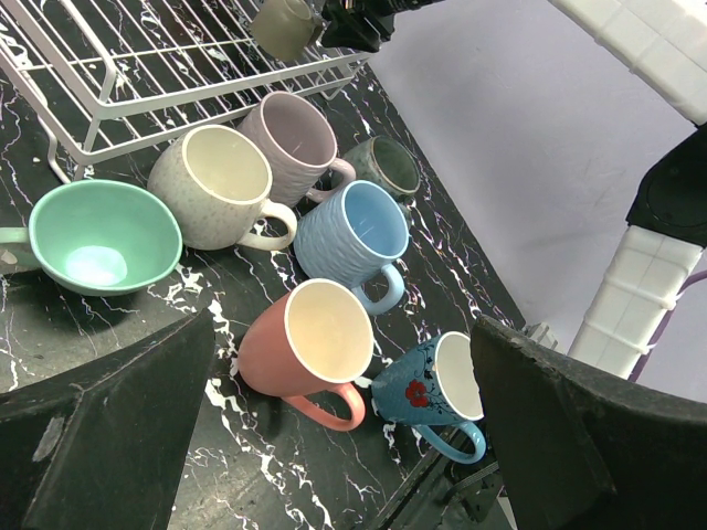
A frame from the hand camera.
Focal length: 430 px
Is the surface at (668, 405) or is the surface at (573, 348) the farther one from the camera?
surface at (573, 348)
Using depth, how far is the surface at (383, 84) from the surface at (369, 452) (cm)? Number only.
60.9
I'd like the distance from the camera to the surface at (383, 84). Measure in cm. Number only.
76.3
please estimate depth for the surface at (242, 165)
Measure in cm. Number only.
38.1
